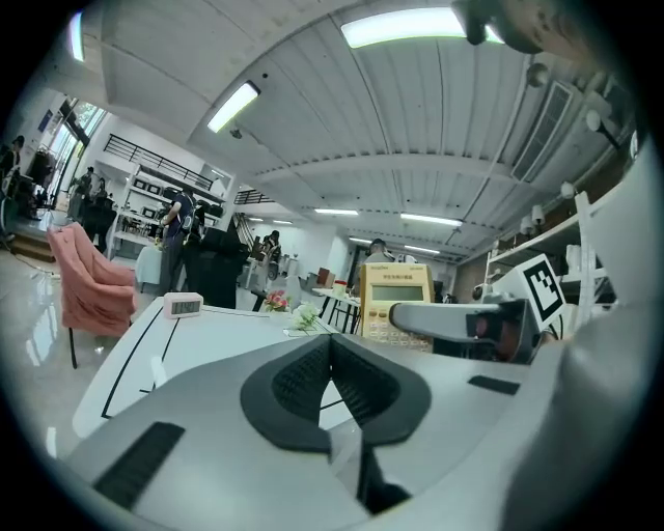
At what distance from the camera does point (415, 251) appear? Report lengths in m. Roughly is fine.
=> About 5.23 meters.
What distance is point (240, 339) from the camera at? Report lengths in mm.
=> About 433 millimeters.
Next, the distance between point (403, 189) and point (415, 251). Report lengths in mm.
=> About 3202 millimeters.
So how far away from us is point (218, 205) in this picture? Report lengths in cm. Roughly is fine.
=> About 293 centimeters.
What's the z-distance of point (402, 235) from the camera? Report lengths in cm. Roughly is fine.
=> About 510 centimeters.
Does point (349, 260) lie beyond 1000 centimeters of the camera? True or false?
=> False.
